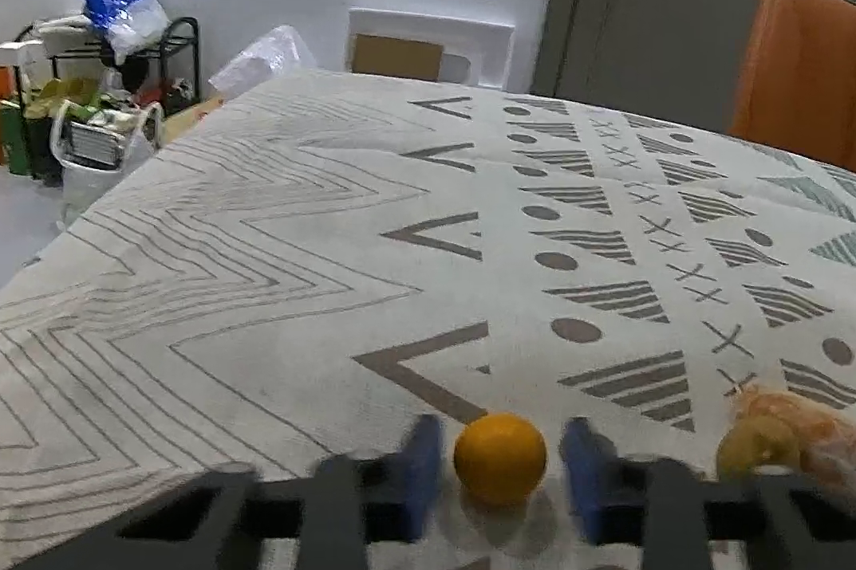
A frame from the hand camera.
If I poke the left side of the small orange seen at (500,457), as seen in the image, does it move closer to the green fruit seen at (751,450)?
yes
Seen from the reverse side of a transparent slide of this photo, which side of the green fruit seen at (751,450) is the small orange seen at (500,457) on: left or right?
right
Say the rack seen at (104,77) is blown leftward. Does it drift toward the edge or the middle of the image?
the edge
